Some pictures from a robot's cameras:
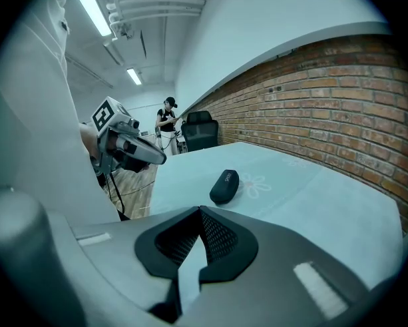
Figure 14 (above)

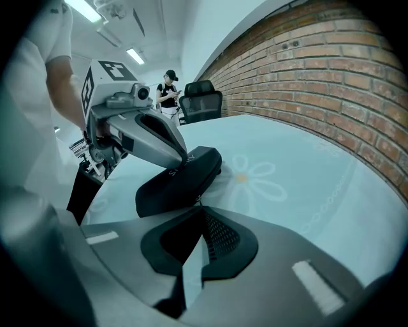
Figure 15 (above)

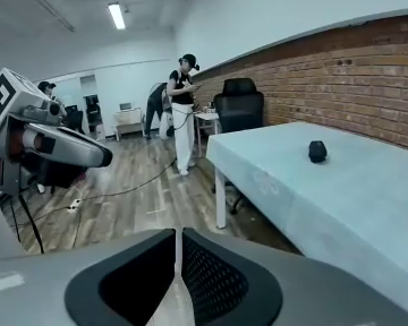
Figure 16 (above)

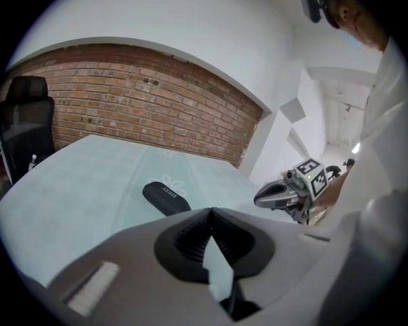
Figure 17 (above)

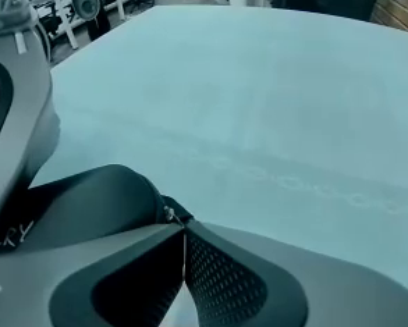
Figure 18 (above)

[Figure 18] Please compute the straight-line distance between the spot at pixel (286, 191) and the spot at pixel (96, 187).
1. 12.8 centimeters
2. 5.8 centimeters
1. 12.8 centimeters

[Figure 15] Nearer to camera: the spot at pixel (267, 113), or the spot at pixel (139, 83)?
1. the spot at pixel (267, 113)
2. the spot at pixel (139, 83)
2. the spot at pixel (139, 83)

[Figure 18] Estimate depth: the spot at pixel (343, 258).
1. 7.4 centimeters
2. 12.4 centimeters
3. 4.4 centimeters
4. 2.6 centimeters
2. 12.4 centimeters

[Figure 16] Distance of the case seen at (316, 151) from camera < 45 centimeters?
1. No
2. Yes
1. No

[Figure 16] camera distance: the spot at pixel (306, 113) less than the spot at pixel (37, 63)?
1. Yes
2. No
1. Yes

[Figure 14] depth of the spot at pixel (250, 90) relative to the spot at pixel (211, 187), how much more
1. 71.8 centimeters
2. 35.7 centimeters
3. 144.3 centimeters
2. 35.7 centimeters

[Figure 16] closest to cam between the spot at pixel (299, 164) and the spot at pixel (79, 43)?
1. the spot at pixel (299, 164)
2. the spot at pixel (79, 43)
1. the spot at pixel (299, 164)

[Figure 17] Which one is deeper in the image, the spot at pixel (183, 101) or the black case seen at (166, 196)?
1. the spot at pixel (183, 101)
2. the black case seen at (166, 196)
1. the spot at pixel (183, 101)

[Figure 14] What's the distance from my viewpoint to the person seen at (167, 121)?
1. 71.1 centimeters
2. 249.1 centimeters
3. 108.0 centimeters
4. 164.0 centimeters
4. 164.0 centimeters

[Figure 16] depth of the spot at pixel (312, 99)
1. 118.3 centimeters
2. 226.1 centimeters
1. 118.3 centimeters

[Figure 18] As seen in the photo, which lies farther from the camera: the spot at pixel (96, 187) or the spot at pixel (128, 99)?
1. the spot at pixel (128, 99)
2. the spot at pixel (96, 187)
1. the spot at pixel (128, 99)

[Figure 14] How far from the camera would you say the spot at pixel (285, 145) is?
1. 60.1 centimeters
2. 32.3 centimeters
1. 60.1 centimeters

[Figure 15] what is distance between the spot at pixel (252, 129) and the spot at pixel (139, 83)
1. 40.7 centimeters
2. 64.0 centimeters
1. 40.7 centimeters

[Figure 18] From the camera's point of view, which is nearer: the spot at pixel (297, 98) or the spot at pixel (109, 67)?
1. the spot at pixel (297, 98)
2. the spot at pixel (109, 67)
1. the spot at pixel (297, 98)

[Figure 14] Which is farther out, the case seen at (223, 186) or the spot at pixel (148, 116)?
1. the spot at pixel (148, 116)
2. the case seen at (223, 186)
1. the spot at pixel (148, 116)

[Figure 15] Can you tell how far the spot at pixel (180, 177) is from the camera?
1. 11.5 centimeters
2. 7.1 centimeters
1. 11.5 centimeters

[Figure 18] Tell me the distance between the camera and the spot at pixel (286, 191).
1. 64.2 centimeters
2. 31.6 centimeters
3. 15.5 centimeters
3. 15.5 centimeters

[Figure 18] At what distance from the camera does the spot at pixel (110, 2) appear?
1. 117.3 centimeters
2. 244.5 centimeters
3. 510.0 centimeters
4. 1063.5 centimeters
2. 244.5 centimeters

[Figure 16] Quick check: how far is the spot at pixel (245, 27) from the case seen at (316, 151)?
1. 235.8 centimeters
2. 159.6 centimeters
2. 159.6 centimeters

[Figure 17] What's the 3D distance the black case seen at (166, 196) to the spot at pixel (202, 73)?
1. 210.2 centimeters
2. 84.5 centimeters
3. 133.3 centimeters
2. 84.5 centimeters

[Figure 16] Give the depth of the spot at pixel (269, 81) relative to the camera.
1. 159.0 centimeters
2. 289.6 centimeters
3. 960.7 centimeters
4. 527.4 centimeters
1. 159.0 centimeters

